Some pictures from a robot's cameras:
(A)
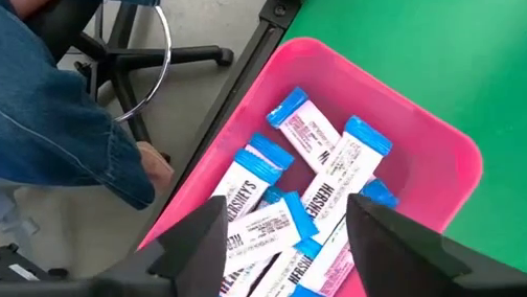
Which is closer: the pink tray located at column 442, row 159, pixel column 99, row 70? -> The pink tray located at column 442, row 159
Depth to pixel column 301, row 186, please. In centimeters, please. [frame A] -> 24.1 cm
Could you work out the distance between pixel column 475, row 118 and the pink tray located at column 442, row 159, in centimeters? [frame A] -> 6.7 cm
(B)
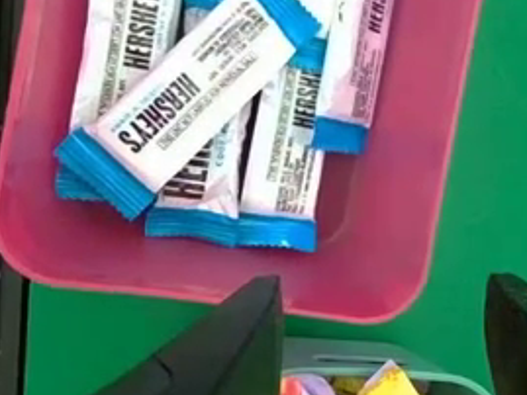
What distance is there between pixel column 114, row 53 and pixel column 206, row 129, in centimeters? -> 3.8 cm
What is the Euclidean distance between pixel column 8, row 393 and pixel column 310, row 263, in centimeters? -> 12.5 cm
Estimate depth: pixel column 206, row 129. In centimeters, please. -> 21.8 cm
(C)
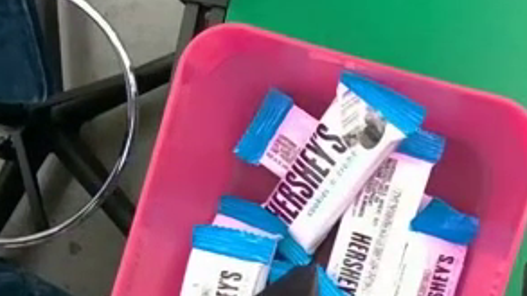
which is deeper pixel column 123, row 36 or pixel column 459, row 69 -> Pixel column 123, row 36
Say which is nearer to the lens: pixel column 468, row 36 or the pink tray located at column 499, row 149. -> The pink tray located at column 499, row 149
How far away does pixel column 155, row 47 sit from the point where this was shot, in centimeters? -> 123.3 cm
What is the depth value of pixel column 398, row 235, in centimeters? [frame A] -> 7.7 cm
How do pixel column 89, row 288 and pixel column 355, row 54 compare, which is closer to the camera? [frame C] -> Pixel column 355, row 54
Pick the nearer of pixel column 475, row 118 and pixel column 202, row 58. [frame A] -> Pixel column 475, row 118
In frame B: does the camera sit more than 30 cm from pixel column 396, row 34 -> No
